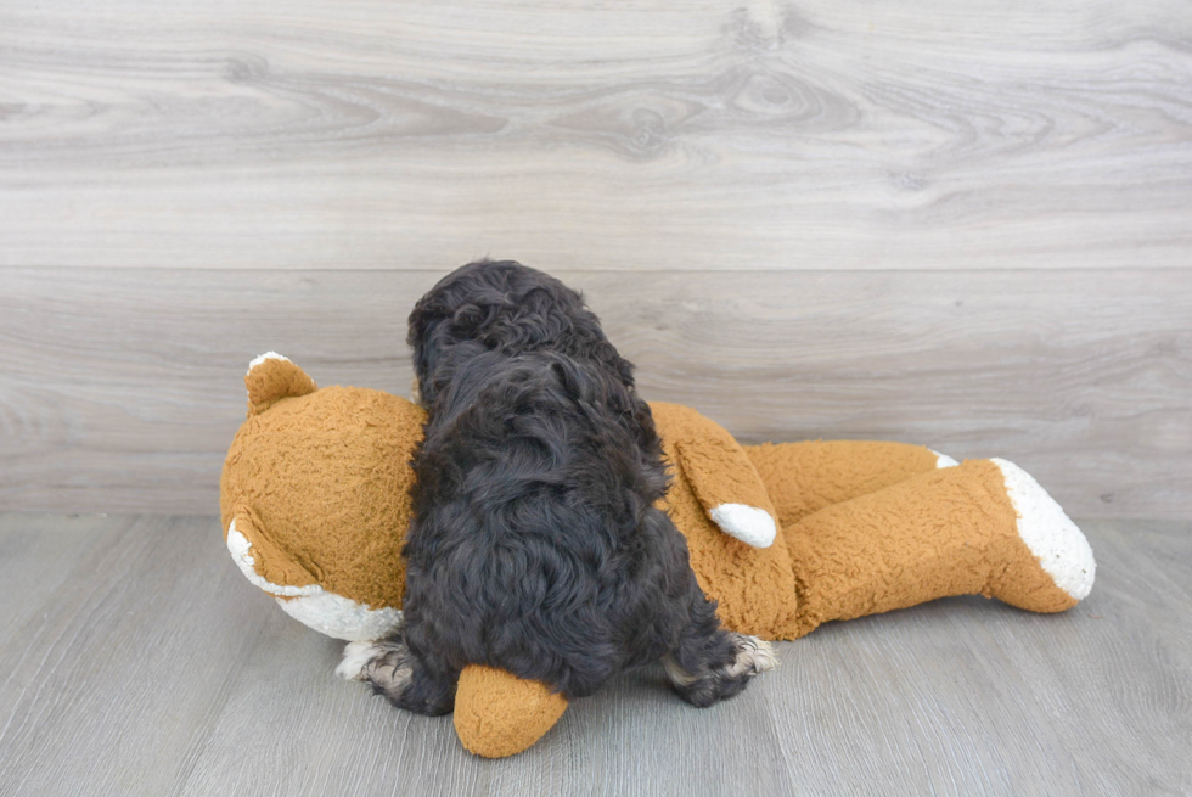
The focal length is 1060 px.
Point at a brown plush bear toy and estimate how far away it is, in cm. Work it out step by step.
Pixel: (719, 499)
Edges: (220, 505), (1090, 554)
Size in the image = √((1090 − 220)² + (554 − 505)²) = 871 px
Actual size ≈ 60.0 cm
Depth = focal length × actual size / size in the image = 1060 × 60.0 / 871 = 73.0 cm
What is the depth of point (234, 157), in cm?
84.2
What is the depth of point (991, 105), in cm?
82.8
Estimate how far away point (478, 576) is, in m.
0.596
